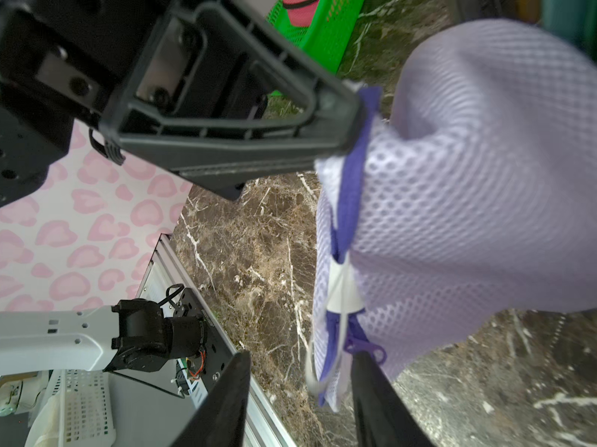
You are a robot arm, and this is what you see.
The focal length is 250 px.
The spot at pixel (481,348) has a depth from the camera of 0.21m.
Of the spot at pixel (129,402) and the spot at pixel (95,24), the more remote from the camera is the spot at pixel (129,402).
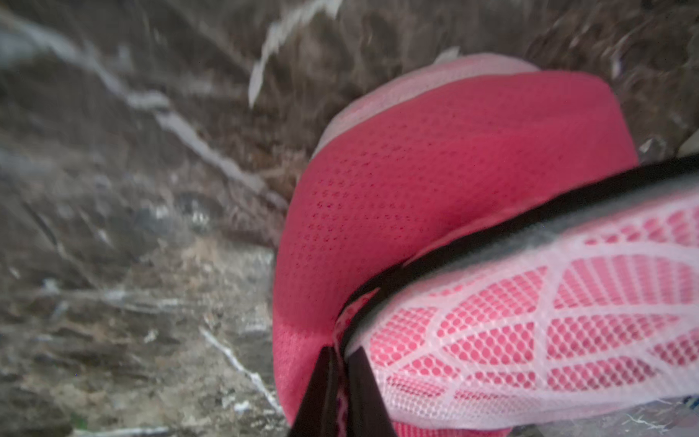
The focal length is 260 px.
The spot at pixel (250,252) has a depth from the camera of 0.11m.
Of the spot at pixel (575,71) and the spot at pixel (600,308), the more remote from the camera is the spot at pixel (575,71).
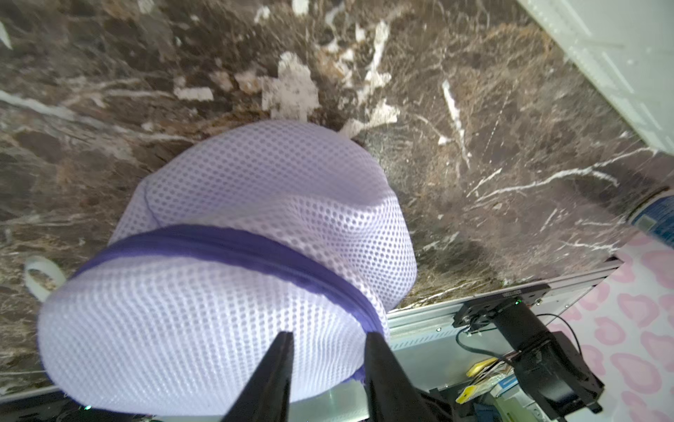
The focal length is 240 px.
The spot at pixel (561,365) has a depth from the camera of 0.34m.
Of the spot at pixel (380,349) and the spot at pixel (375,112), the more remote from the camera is the spot at pixel (375,112).
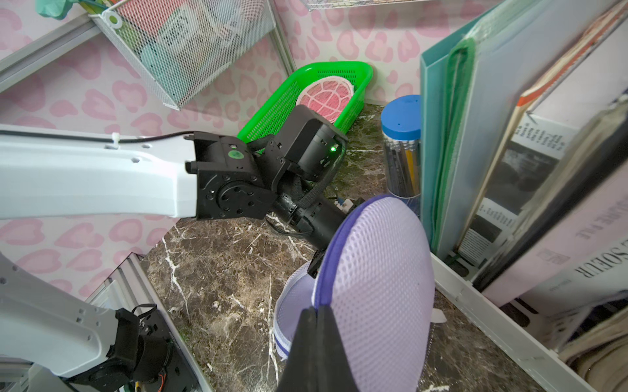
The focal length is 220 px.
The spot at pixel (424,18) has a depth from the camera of 0.46m.
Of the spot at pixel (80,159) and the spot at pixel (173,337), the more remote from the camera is the spot at pixel (173,337).
